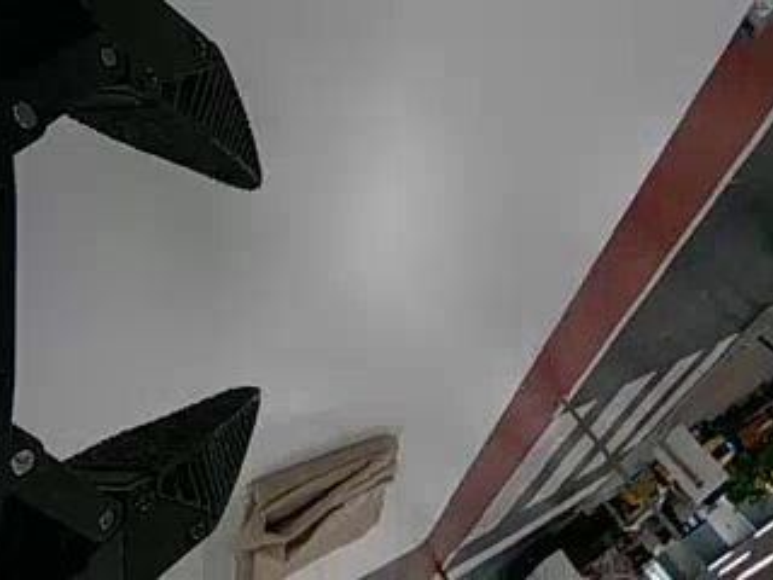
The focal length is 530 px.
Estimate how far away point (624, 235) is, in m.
2.586
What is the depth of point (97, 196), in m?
0.257
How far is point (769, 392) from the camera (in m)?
9.309
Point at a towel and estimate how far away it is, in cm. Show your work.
Pixel: (327, 496)
Edge pixels: (240, 540), (389, 481)
Size in pixels = sqrt((389 - 240)^2 + (540 - 481)^2) = 160 px
Actual size: about 17.4 cm
Distance from the camera = focal length * actual size / size in pixels = 530 * 17.4 / 160 = 57.6 cm
